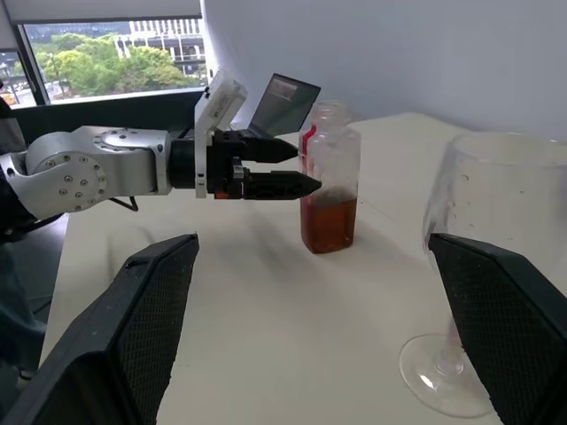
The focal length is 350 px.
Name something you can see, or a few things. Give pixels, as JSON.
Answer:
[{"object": "glass", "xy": [500, 199]}]

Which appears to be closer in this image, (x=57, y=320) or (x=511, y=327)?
(x=511, y=327)

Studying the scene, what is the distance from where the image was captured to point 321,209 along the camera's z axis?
0.352m

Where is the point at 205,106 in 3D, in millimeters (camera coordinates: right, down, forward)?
(-63, -92, 299)

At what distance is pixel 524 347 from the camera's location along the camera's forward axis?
0.064m

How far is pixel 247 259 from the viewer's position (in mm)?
365

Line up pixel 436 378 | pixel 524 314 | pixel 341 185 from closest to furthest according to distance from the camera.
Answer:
pixel 524 314, pixel 436 378, pixel 341 185

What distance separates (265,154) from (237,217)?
4.81 inches

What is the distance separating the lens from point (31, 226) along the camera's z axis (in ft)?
0.979

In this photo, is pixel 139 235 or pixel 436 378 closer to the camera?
pixel 436 378

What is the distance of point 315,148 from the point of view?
0.316m

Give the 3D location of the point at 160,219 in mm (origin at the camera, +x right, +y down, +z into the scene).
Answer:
(-150, 6, 444)

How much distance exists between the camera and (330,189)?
0.345 m

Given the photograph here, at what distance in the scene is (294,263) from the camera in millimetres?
361

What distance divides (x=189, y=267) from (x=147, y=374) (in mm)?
32

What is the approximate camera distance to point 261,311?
0.994 ft

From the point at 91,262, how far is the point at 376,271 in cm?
29.4

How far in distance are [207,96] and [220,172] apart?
0.068m
